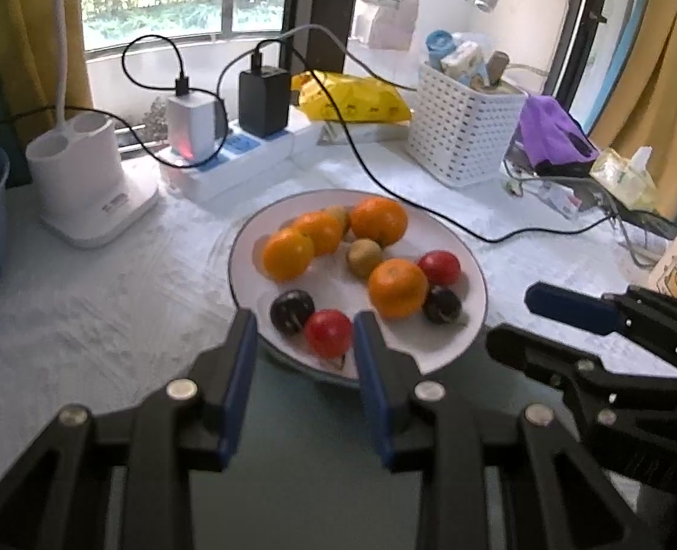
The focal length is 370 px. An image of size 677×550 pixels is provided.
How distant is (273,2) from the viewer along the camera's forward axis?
0.404 metres

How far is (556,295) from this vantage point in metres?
0.168

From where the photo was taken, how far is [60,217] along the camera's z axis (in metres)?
0.243

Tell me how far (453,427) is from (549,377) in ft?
0.279

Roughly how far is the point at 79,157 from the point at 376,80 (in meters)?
0.347

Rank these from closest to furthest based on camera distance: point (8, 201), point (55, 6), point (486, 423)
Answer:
point (486, 423)
point (55, 6)
point (8, 201)

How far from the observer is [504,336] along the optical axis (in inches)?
5.93

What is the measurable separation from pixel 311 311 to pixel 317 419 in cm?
6.4

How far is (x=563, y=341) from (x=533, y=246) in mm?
114

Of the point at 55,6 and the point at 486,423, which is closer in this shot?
the point at 486,423

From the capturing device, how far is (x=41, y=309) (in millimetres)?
198

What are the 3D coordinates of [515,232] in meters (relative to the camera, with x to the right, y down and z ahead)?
(0.182, -0.038, 0.346)

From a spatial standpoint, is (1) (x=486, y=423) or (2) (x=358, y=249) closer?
(1) (x=486, y=423)

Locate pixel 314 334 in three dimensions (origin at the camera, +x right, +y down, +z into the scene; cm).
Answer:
(-1.3, 3.2, 19.9)

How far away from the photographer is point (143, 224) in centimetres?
27.8

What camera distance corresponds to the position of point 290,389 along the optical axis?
208 mm

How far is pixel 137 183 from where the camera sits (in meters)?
0.295

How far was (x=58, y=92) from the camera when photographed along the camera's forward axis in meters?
0.202

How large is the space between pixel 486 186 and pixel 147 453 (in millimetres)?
425

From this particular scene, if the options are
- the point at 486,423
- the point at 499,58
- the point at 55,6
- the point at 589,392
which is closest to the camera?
the point at 486,423

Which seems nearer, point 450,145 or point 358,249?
point 358,249

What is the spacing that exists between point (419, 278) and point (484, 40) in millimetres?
289

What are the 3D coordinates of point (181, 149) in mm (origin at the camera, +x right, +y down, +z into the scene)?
(-144, -114, 303)
